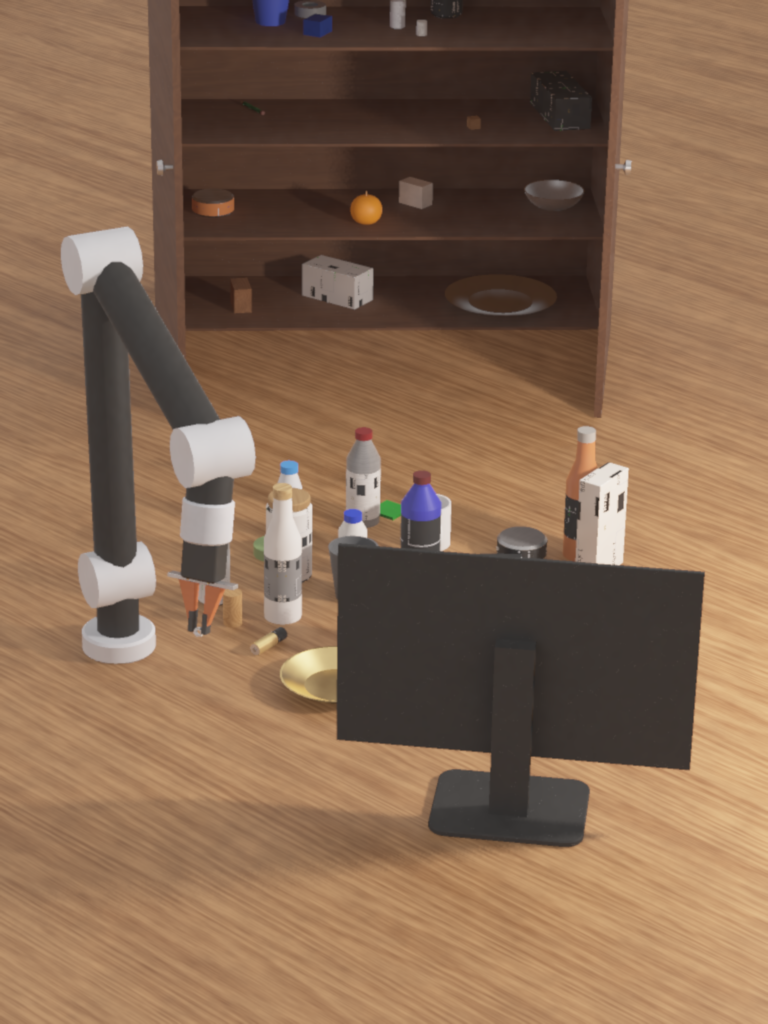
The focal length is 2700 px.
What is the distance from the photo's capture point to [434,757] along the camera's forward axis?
3.979m

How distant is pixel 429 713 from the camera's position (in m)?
3.796

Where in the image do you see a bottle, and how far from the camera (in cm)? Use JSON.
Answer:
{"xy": [421, 515], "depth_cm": 444.7}

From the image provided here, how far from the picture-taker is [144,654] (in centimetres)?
422.6

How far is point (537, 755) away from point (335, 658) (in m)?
0.520

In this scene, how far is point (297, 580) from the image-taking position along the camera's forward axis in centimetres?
431.9

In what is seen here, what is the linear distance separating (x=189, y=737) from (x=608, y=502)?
863 mm

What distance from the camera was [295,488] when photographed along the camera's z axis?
14.596 feet

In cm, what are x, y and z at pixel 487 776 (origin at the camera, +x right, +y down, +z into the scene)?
(15.0, 38.4, 391.4)

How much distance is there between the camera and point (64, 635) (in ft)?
14.097

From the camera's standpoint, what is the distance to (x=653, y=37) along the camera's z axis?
739.5 cm

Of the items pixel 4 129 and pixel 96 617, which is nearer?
pixel 96 617

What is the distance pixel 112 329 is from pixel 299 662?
1.981 feet

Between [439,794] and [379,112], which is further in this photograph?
[379,112]

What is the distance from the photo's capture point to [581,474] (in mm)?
4491

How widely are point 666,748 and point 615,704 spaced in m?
0.098

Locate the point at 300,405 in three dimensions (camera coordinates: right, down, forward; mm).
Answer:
(-159, -202, 5123)

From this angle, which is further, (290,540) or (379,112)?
(379,112)
